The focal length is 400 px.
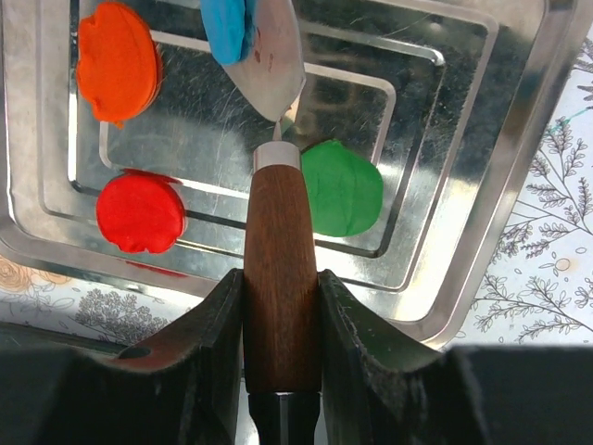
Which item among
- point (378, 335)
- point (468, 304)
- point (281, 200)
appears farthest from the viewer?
point (468, 304)

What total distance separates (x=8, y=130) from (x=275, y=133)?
0.599 feet

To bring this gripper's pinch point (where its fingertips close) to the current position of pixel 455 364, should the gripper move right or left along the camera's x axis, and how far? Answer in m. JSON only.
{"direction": "right", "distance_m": 0.020}

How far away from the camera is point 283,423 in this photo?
100mm

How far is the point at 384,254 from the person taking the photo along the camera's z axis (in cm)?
27.4

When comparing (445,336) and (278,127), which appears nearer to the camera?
(278,127)

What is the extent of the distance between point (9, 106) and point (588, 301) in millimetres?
410

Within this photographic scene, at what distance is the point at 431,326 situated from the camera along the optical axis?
283 mm

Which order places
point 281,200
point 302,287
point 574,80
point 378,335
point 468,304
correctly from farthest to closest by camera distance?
point 468,304 > point 574,80 > point 281,200 > point 302,287 > point 378,335

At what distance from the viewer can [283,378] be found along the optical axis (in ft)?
0.34

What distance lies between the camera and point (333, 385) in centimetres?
9.4

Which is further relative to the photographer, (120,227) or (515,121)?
(120,227)

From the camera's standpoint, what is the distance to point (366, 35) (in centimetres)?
22.9

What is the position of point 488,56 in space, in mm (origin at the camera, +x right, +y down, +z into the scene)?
(108, -94, 229)

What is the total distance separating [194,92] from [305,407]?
7.99 inches

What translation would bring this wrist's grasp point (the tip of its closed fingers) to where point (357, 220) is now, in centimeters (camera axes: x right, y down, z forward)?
(4.5, -2.1, 11.1)

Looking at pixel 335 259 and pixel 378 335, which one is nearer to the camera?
pixel 378 335

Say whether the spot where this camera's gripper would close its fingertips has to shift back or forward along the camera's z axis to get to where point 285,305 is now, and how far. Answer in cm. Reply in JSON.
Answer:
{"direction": "back", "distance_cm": 3.1}

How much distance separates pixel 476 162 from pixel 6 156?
31.1 centimetres

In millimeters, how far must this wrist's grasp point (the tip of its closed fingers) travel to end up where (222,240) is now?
138

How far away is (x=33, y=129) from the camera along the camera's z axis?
0.26 metres

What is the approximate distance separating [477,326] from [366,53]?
20.1cm

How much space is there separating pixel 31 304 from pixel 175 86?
21.2 cm

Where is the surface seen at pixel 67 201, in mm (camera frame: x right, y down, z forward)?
(-162, -15, 277)

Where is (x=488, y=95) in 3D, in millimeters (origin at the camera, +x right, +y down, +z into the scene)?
(111, -74, 235)

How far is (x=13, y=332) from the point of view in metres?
0.30

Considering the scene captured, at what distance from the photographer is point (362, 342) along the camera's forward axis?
3.15 inches
